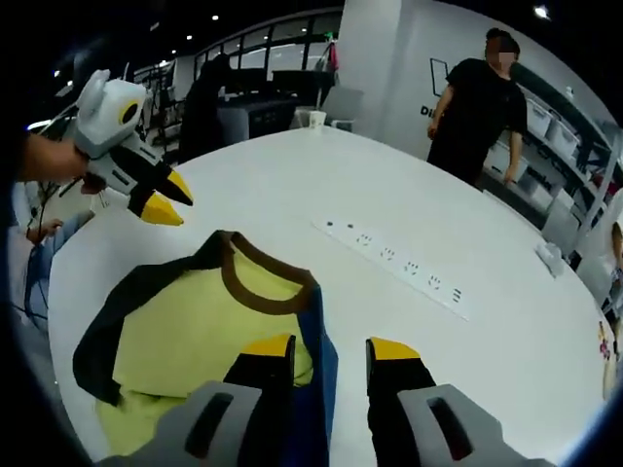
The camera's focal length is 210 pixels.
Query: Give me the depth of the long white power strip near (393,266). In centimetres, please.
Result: 28.2 cm
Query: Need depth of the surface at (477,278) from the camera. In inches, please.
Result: 11.1 in
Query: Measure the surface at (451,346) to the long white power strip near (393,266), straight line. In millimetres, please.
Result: 141 mm
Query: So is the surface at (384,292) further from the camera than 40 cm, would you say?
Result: no
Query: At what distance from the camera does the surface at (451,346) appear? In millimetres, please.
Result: 195 mm
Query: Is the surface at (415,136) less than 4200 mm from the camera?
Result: yes
